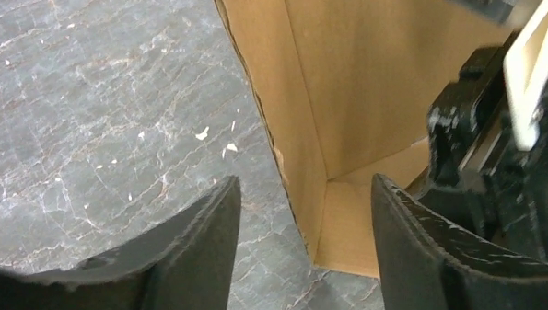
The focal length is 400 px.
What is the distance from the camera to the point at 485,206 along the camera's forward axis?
0.432 feet

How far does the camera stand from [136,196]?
0.28 metres

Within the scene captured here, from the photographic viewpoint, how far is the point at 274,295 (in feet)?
0.77

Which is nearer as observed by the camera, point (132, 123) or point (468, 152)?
point (468, 152)

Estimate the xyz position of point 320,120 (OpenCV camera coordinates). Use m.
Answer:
(0.025, -0.019, 0.215)

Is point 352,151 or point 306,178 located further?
point 352,151

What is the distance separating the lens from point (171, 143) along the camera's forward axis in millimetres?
291

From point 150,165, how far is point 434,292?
0.791 feet

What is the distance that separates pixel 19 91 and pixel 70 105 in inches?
2.02

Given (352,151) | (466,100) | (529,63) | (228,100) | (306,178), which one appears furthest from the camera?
(228,100)

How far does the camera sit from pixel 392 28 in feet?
0.61

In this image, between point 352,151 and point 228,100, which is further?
point 228,100

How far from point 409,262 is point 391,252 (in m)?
0.02

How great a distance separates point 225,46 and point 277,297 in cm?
19.7

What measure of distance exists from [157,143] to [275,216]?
4.11 inches

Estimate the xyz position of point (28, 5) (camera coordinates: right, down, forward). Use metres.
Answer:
(-0.229, -0.141, 0.384)

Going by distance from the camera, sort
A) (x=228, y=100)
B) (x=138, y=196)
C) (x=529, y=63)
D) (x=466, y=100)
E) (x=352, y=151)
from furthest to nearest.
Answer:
(x=228, y=100), (x=138, y=196), (x=352, y=151), (x=466, y=100), (x=529, y=63)

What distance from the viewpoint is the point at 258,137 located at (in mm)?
281

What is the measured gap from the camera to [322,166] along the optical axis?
0.24 metres

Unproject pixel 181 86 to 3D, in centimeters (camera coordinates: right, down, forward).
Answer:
(-7.0, -5.3, 31.2)

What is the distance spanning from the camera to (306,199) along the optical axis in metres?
0.21

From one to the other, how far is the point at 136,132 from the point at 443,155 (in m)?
0.23

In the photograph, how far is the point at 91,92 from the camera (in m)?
0.33
